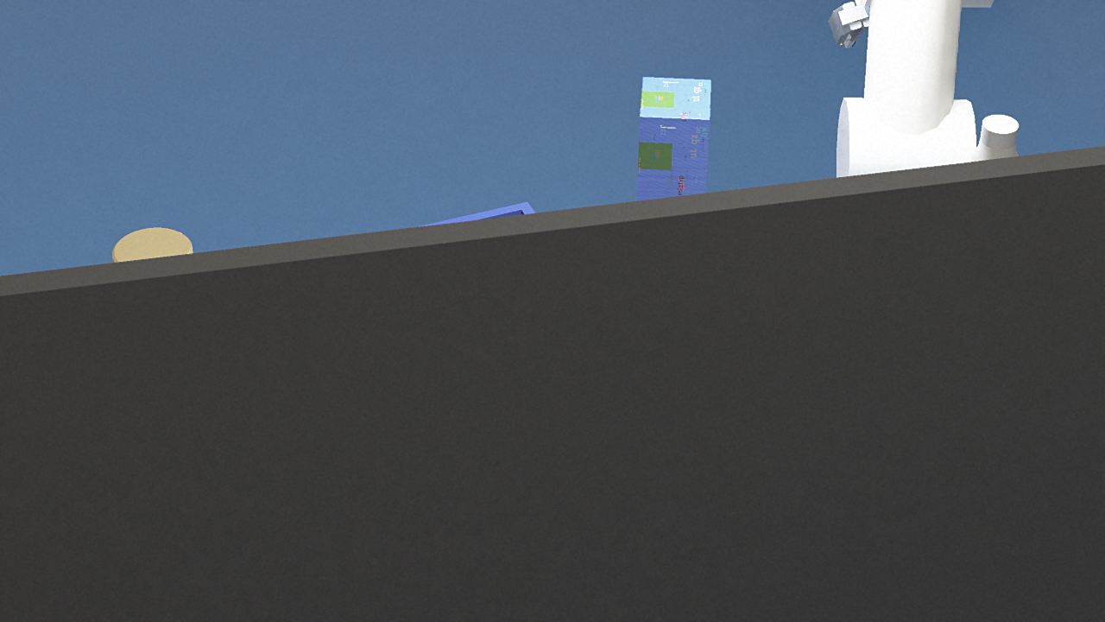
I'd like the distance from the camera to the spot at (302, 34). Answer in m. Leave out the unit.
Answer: 4.15
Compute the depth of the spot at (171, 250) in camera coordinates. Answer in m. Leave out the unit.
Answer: 2.07
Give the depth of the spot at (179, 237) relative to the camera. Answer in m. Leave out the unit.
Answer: 2.09
